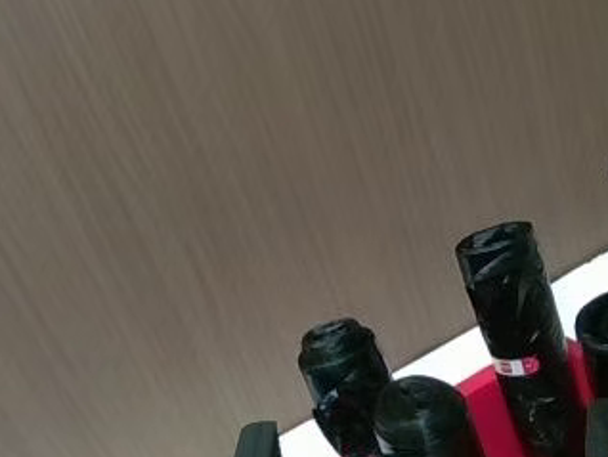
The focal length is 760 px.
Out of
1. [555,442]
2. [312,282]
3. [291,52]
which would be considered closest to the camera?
[555,442]

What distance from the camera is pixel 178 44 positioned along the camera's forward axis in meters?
0.523

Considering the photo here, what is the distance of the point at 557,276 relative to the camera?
2.228 feet

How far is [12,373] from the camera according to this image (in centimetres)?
53.8

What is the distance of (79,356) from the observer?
0.550m

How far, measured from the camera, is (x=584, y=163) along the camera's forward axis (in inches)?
26.01

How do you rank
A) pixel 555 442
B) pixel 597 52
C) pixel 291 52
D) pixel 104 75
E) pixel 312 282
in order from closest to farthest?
1. pixel 555 442
2. pixel 104 75
3. pixel 291 52
4. pixel 312 282
5. pixel 597 52

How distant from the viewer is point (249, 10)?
0.532 m

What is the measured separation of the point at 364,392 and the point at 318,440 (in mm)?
233

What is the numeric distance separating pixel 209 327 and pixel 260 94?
0.176 m

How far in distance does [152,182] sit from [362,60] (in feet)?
0.587

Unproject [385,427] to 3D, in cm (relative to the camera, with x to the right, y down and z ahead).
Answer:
(3.2, 7.8, 29.9)

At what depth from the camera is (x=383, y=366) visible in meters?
0.393

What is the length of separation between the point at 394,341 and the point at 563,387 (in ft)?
0.732

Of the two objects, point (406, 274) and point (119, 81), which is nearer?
point (119, 81)

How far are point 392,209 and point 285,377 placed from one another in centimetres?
15.8

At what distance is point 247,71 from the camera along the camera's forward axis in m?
0.542

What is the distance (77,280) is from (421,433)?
318 millimetres

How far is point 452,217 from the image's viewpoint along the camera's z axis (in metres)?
0.626

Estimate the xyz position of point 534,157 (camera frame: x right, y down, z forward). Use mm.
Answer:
(202, -62, 641)

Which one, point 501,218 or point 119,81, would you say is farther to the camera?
point 501,218

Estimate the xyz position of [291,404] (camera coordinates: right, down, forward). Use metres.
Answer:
(-0.008, 0.140, 0.615)
